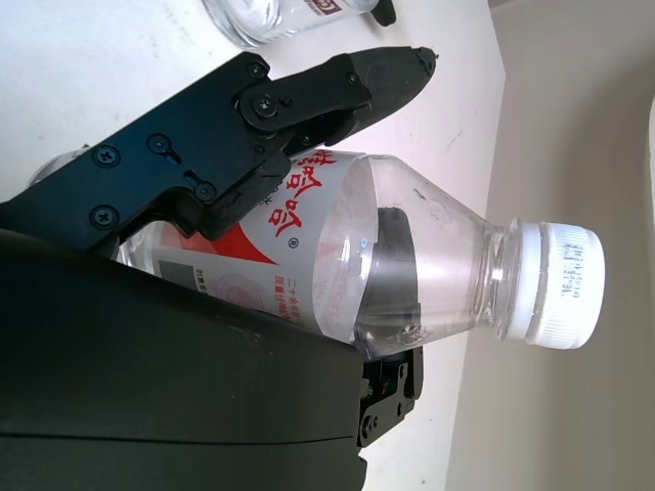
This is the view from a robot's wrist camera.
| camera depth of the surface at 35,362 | 4.5 centimeters |
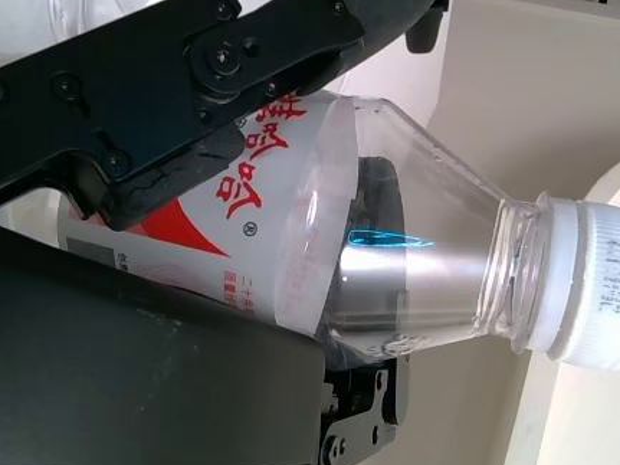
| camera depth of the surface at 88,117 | 7.4 centimeters |
